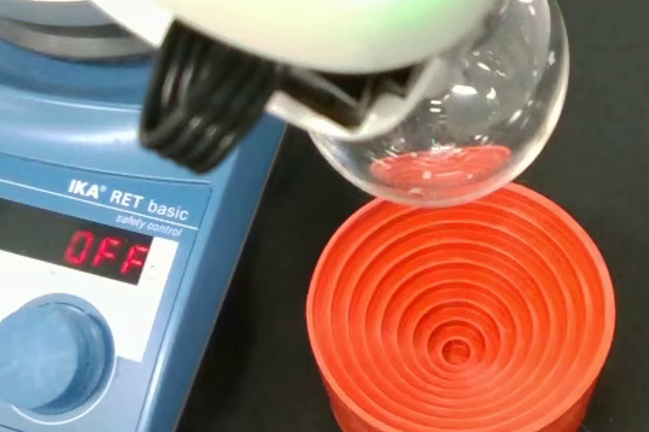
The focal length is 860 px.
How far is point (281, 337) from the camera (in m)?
0.32
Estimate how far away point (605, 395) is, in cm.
30.1
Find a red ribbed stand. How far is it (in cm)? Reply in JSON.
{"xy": [462, 320], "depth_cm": 29.2}
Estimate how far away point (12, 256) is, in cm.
28.7
